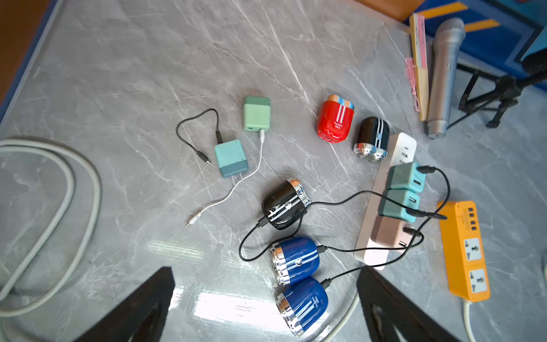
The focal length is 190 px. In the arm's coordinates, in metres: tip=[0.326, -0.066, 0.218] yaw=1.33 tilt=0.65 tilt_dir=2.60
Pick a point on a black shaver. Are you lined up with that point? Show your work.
Black shaver: at (285, 208)
Where the gripper would land if it went straight down: (238, 224)
Offset right in the picture ≈ 0.065 m
Offset up in the picture ≈ 0.023 m
Picture right, in the arm's axes = (cos(yaw), sin(yaw)) = (cos(1.33), sin(1.33)) = (0.238, 0.971)
Picture up, in the arm's axes = (-sin(yaw), cos(yaw)) = (-0.971, 0.238)
Move = offset right × picture right + offset up × picture up = 0.065 × (0.238, 0.971) + 0.023 × (-0.971, 0.238) = (-0.007, 0.069) m
Goal = tip + move = (0.326, -0.066) + (-0.007, 0.069) = (0.319, 0.003) m
Distance to move = √((-0.007)² + 0.069²) = 0.069 m
Lined up (within 0.02 m)? 0.069 ≥ 0.02, so no
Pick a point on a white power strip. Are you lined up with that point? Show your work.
White power strip: at (402, 145)
Where the gripper would land if it went straight down: (238, 224)
Offset right in the picture ≈ 0.286 m
Offset up in the picture ≈ 0.122 m
Picture right, in the arm's axes = (cos(yaw), sin(yaw)) = (cos(1.33), sin(1.33)) = (0.238, 0.971)
Picture up, in the arm's axes = (-sin(yaw), cos(yaw)) = (-0.971, 0.238)
Move = offset right × picture right + offset up × picture up = 0.286 × (0.238, 0.971) + 0.122 × (-0.971, 0.238) = (-0.050, 0.307) m
Goal = tip + move = (0.326, -0.066) + (-0.050, 0.307) = (0.276, 0.241) m
Distance to move = √((-0.050)² + 0.307²) = 0.311 m
Lined up (within 0.02 m)? 0.311 ≥ 0.02, so no
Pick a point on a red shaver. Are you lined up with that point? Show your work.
Red shaver: at (334, 121)
Where the gripper would land if it went straight down: (238, 224)
Offset right in the picture ≈ 0.149 m
Offset up in the picture ≈ 0.151 m
Picture right, in the arm's axes = (cos(yaw), sin(yaw)) = (cos(1.33), sin(1.33)) = (0.238, 0.971)
Picture up, in the arm's axes = (-sin(yaw), cos(yaw)) = (-0.971, 0.238)
Move = offset right × picture right + offset up × picture up = 0.149 × (0.238, 0.971) + 0.151 × (-0.971, 0.238) = (-0.111, 0.181) m
Goal = tip + move = (0.326, -0.066) + (-0.111, 0.181) = (0.215, 0.115) m
Distance to move = √((-0.111)² + 0.181²) = 0.212 m
Lined up (within 0.02 m)? 0.212 ≥ 0.02, so no
